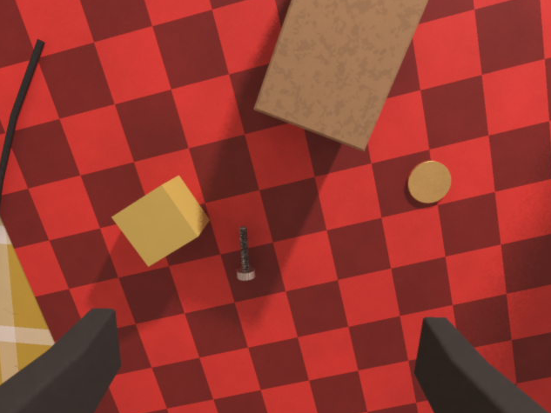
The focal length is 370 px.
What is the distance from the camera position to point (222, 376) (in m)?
0.214

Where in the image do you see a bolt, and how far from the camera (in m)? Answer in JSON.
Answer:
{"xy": [245, 268], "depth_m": 0.191}

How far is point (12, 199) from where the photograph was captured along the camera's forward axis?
19.2 cm

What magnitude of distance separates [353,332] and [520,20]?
0.564ft

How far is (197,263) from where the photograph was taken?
198 millimetres

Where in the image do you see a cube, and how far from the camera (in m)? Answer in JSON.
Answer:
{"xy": [162, 221], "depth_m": 0.164}

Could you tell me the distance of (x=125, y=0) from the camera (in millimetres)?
169

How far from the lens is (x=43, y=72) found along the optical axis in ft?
0.580

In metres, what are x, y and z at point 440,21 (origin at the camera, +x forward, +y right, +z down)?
(0.168, 0.074, -0.084)

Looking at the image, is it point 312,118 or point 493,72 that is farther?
point 493,72

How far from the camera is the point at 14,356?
8.43 inches

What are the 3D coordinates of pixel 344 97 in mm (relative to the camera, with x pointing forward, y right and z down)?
(129, 24, -38)

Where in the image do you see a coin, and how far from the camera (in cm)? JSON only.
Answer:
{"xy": [429, 182], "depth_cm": 18.3}

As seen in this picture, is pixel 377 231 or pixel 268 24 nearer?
pixel 268 24

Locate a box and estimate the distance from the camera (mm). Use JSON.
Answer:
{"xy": [338, 63], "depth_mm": 126}

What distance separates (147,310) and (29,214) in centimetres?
7.9

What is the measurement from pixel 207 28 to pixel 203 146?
5.4 cm

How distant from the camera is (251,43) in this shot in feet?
0.564

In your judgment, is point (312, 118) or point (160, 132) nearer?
point (312, 118)

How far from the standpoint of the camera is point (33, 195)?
7.52 inches

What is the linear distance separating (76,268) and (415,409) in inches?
8.17
